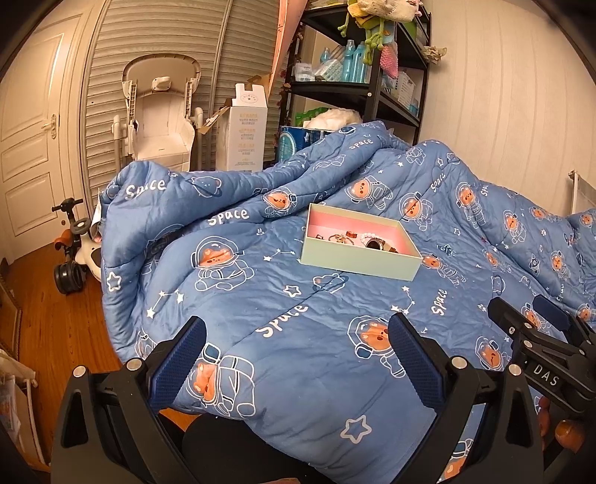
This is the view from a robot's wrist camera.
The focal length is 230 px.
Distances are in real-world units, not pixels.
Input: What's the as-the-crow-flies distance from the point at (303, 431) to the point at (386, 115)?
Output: 1444 millimetres
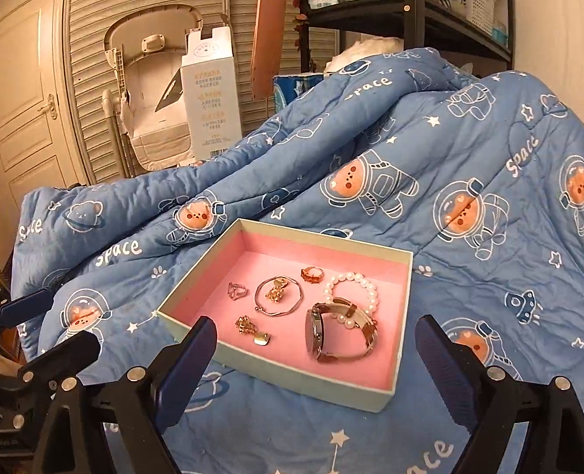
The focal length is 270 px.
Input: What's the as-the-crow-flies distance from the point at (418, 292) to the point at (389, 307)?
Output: 41 millimetres
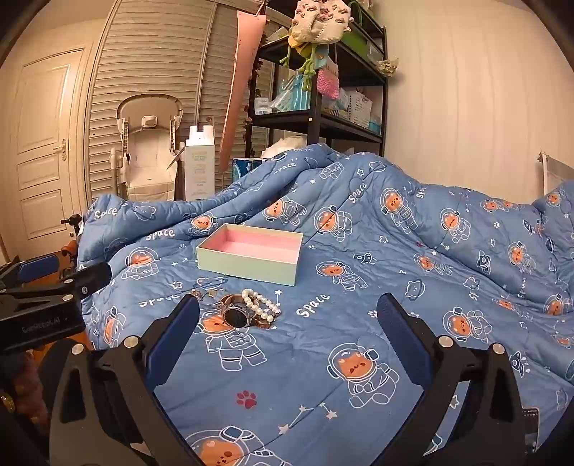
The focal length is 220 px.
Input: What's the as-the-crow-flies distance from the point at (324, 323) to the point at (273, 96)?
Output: 2229 millimetres
